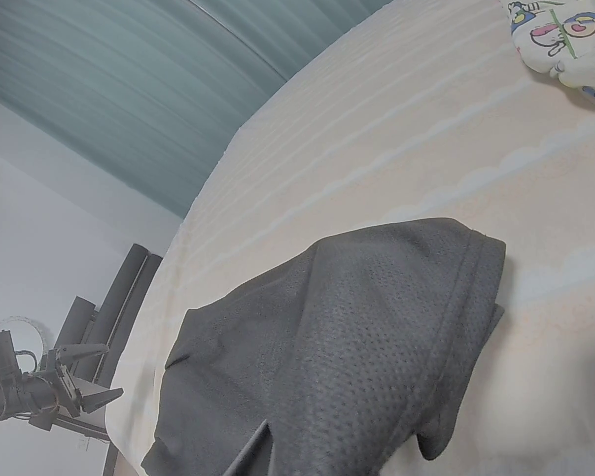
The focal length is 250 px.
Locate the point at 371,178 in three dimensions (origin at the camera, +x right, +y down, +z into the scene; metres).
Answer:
(0.062, -0.051, 0.214)

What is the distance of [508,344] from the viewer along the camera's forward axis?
0.256 feet

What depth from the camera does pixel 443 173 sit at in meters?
0.159

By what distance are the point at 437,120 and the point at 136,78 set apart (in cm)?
198.3

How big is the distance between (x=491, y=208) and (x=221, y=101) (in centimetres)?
180.1

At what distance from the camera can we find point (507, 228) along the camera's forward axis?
10.7cm

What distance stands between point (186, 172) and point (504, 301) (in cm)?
227.2

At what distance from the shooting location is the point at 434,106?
8.28 inches

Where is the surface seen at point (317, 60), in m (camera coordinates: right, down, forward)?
(0.081, -0.735, 0.969)

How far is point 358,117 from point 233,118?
158.8 centimetres

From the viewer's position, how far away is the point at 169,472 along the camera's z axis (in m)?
0.141

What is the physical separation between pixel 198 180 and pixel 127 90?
892mm

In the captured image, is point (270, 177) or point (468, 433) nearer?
point (468, 433)

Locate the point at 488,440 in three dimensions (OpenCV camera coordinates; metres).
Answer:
(0.071, 0.069, 0.061)

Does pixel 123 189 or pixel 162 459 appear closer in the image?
pixel 162 459

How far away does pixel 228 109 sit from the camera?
1613 mm

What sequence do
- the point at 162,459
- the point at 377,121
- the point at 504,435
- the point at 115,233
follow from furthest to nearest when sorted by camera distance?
the point at 115,233 → the point at 377,121 → the point at 162,459 → the point at 504,435

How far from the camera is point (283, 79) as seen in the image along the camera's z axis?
1417 millimetres

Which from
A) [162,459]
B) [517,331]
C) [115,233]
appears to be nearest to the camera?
[517,331]

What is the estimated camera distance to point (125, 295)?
1800mm

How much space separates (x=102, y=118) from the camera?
1616 millimetres

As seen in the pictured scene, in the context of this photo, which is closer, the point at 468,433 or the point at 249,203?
the point at 468,433

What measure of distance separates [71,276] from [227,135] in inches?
69.79
